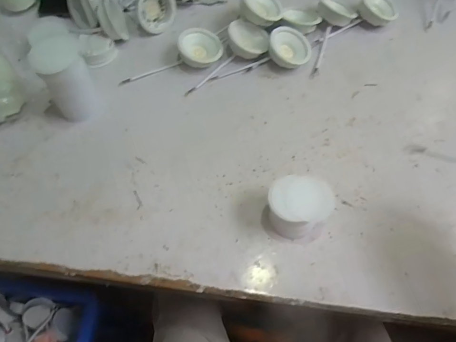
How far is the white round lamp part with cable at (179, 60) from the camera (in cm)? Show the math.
Edges: (118, 85), (227, 28)
Real span: about 19.9 cm
Apparent span = sqrt((227 - 118)^2 + (85 - 28)^2) = 123 px
Focal length: about 350 px
Depth = focal length * real span / apparent span = 350 * 19.9 / 123 = 56.6 cm
